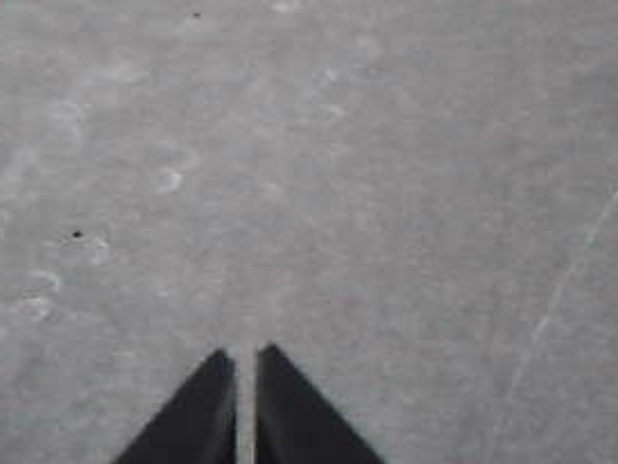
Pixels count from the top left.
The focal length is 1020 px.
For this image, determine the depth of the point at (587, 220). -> 13.4 in.
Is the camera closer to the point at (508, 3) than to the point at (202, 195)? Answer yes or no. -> No.
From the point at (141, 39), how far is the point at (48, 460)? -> 8.9 in.
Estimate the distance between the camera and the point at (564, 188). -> 13.9 in.
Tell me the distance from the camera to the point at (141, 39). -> 17.2 in.
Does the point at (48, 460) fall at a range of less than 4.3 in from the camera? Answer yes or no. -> No.
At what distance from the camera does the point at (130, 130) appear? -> 14.9 in.
